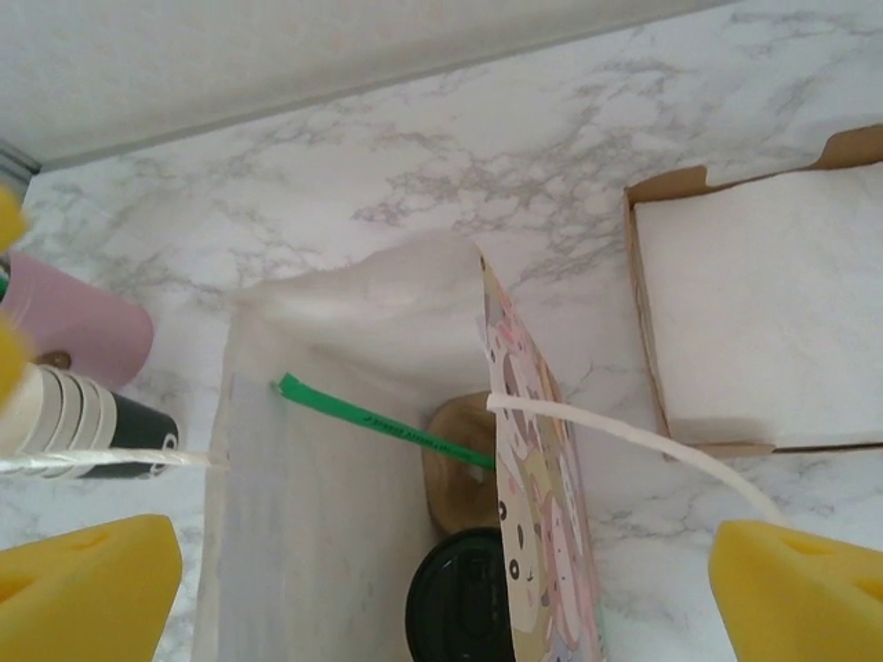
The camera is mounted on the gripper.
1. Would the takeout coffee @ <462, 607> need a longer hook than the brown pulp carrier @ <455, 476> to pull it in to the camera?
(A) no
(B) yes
(A)
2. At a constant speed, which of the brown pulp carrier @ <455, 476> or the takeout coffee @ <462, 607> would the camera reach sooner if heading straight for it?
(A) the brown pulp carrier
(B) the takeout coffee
(B)
